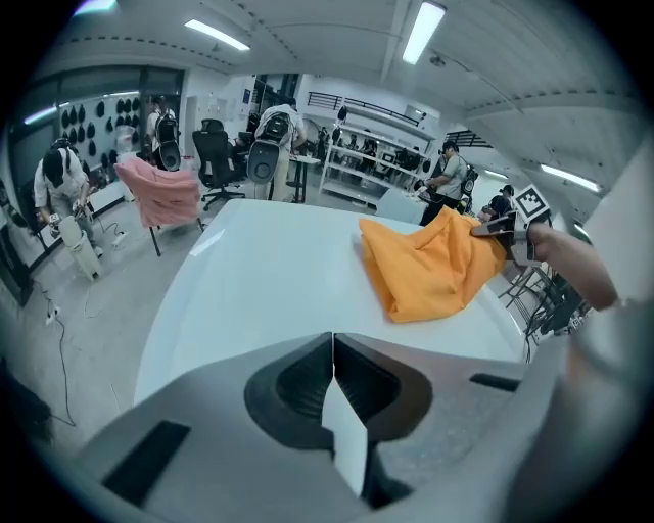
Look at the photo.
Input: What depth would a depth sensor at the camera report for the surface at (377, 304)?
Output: Looks like 22.3 cm.
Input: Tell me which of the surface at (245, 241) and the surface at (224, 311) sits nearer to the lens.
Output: The surface at (224, 311), it seems.
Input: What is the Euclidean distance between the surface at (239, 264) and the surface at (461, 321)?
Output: Around 40.8 cm.
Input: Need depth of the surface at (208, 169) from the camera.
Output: The surface at (208, 169) sits about 139.9 cm away.
